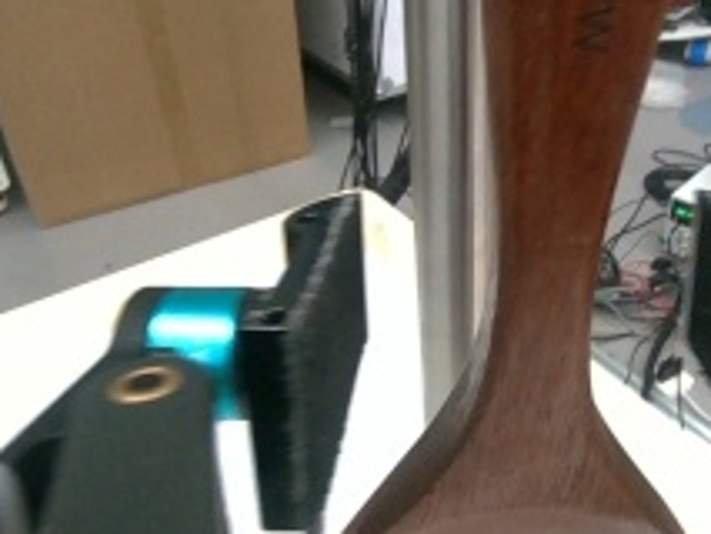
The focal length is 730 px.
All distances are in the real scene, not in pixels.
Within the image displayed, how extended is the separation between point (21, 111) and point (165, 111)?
1.032 ft

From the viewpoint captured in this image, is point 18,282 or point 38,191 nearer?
point 18,282

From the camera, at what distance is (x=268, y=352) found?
7.9 cm

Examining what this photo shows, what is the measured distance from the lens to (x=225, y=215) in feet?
6.216

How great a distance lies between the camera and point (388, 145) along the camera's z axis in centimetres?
207.6

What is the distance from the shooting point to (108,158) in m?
1.882

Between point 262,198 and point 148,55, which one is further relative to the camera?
point 262,198

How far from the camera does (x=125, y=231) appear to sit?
186.5 centimetres

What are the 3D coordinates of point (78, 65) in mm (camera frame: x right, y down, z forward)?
(-628, -467, 1737)

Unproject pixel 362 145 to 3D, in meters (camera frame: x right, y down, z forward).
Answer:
(0.020, -0.278, 1.653)

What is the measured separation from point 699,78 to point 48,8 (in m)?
2.127

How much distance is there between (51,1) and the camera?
1.643 m

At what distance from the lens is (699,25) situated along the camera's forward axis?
2.596 m

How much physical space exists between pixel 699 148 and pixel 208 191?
1.448m

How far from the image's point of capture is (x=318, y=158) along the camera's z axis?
6.906ft

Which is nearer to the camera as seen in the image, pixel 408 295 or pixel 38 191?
pixel 408 295

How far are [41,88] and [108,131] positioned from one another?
177 mm

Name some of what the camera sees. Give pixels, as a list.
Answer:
- smooth dark wooden spoon (562, 155)
- steel pole (438, 75)
